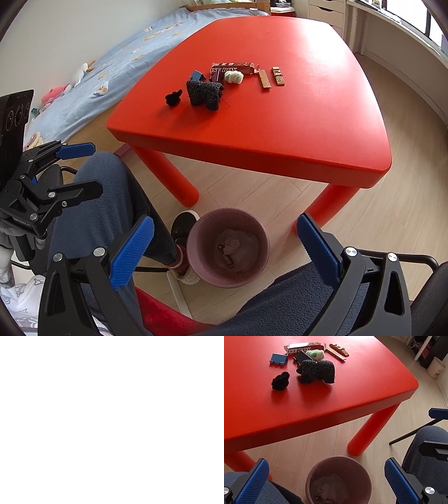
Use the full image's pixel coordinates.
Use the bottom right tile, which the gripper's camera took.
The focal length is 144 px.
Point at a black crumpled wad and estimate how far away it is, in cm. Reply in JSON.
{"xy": [280, 381], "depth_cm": 20.7}
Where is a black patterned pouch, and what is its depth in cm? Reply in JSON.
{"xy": [316, 371], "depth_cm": 22.0}
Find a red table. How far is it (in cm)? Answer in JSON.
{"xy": [243, 393], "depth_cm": 20.3}
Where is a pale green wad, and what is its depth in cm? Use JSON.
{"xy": [316, 354], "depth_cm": 26.4}
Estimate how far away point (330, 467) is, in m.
0.514
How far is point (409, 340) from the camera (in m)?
1.651
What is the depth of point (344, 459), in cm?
46.3
